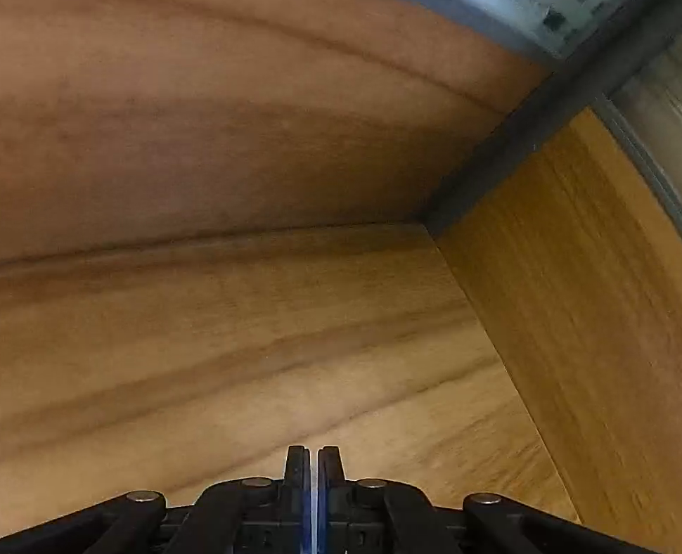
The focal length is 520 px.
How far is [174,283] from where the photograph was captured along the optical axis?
191 mm

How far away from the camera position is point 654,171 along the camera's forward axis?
21.7cm

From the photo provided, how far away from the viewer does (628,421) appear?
233 mm

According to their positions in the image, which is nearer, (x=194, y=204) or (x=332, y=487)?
(x=332, y=487)

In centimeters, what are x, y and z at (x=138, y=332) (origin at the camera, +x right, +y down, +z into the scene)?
(-7.0, 1.9, 17.2)

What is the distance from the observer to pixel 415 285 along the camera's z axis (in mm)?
276

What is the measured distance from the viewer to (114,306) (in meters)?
0.17

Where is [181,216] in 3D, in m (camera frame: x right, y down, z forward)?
(-0.060, -0.024, 0.192)

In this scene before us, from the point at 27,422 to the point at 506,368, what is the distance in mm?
239

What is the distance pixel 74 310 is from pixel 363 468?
122mm

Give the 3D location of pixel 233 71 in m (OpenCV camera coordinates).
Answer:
(-0.030, -0.059, 0.139)

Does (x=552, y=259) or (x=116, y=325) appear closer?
(x=116, y=325)

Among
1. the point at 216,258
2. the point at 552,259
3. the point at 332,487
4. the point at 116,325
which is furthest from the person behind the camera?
the point at 552,259

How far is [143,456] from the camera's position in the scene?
149mm

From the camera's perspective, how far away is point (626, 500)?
23.3 cm

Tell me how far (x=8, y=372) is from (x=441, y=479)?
175 millimetres

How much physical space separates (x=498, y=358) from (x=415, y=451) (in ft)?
0.31

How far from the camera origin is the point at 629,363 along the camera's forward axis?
0.760 ft

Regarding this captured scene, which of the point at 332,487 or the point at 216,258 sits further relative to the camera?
the point at 216,258

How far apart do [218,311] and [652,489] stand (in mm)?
232

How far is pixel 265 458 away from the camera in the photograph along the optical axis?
0.17m

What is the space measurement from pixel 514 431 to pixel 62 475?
21.6 centimetres

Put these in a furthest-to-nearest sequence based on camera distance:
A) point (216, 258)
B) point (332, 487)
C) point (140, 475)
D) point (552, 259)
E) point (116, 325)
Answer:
point (552, 259) > point (216, 258) > point (116, 325) > point (140, 475) > point (332, 487)
